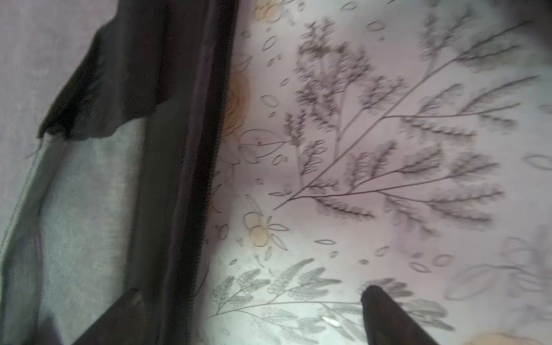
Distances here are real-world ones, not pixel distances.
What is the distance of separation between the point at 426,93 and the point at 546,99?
0.120 feet

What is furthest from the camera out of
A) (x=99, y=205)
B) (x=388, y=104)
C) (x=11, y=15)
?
(x=11, y=15)

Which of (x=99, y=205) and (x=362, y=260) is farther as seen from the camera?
(x=362, y=260)

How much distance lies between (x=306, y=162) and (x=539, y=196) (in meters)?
0.08

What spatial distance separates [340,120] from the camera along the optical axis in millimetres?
127

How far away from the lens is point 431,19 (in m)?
0.11

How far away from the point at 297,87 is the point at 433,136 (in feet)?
0.20

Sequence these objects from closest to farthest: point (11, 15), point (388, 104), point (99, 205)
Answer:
1. point (99, 205)
2. point (388, 104)
3. point (11, 15)

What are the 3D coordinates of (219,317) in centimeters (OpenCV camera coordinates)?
(-3.2, 7.4, 15.2)

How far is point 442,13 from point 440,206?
0.07m

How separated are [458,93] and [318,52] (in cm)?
5.9

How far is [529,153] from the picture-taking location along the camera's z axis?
0.349 ft

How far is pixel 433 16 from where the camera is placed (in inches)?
4.47

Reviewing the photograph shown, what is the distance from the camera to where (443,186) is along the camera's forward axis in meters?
0.12

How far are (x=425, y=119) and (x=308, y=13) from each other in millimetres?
70

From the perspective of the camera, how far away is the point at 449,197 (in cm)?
11.5

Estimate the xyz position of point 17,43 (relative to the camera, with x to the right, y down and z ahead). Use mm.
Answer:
(-157, -72, 145)

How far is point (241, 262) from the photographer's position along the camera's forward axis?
14.6 cm

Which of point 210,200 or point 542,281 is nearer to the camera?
point 542,281

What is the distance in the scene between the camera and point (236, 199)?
5.77 inches

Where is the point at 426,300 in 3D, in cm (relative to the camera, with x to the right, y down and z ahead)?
(6.0, 4.8, 11.9)

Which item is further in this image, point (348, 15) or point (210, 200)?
point (210, 200)

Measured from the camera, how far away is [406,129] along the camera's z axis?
119mm
